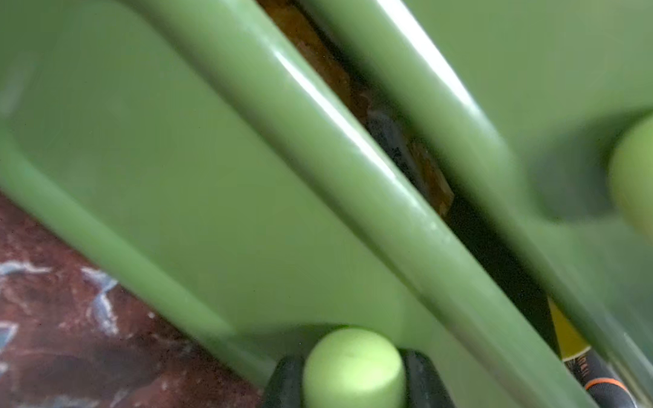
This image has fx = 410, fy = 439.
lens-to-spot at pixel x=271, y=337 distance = 4.0 inches
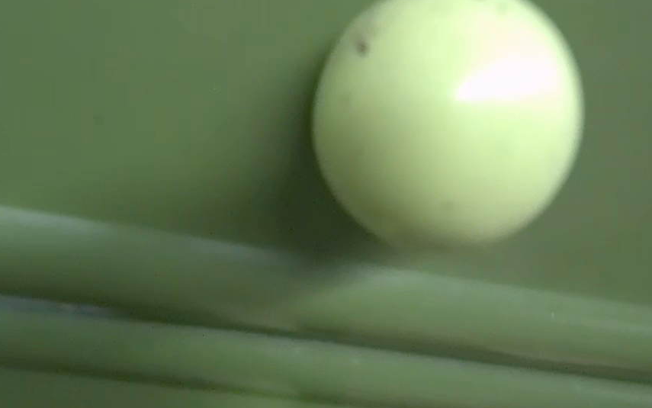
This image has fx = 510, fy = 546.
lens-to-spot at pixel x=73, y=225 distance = 2.5 inches
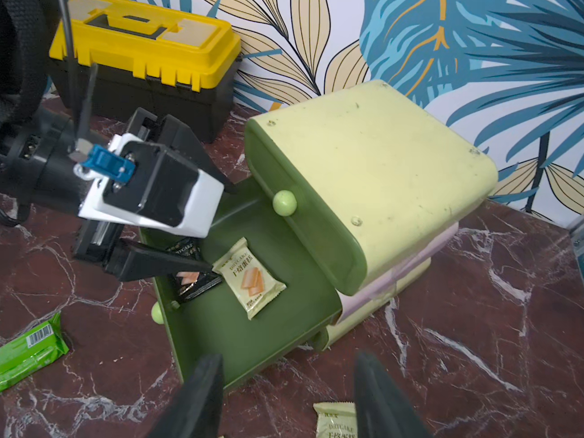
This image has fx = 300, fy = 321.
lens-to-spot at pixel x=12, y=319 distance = 15.0 inches
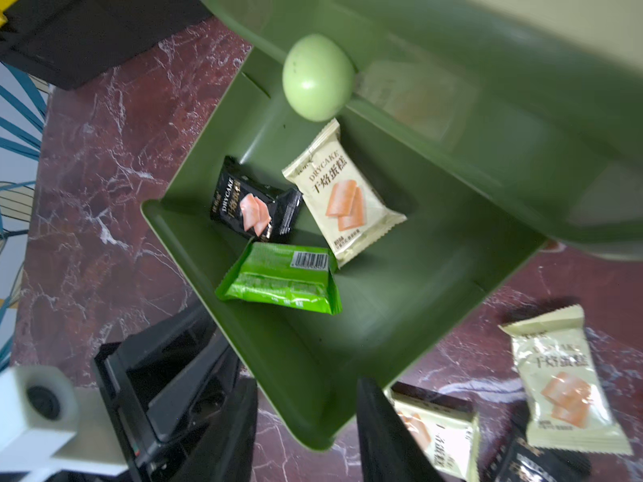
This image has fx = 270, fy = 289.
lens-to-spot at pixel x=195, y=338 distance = 8.5 inches
